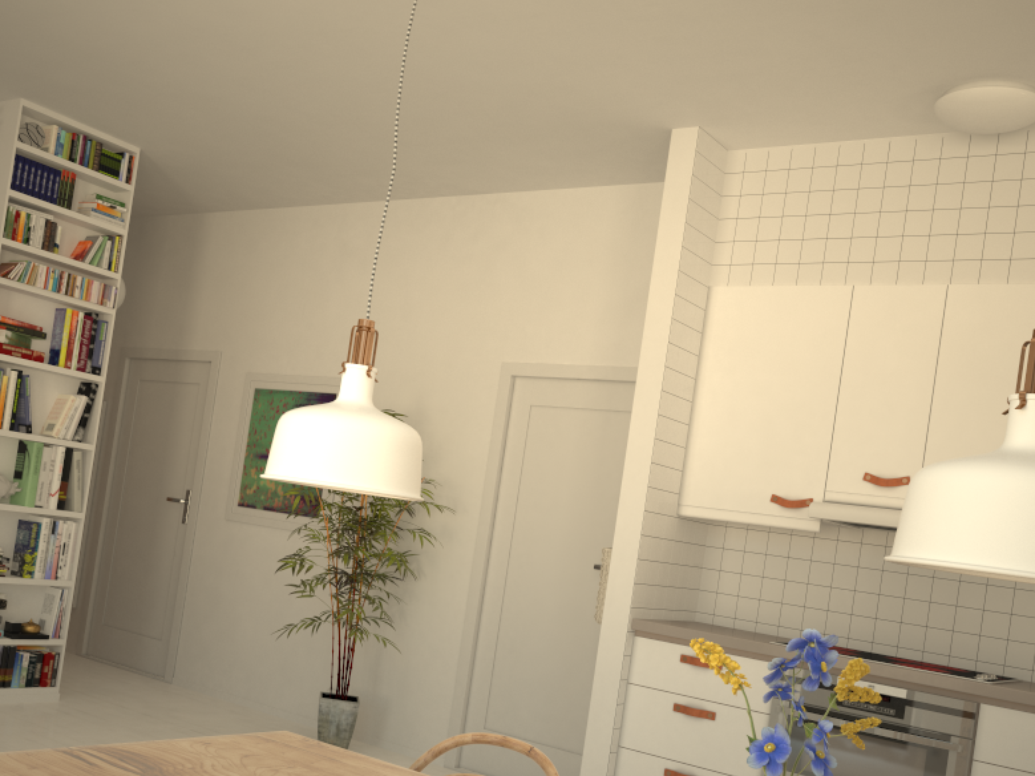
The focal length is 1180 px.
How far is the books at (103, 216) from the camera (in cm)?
610.4
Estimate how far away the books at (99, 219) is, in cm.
610.3
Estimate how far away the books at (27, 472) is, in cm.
591.4
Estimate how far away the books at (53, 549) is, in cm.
603.3
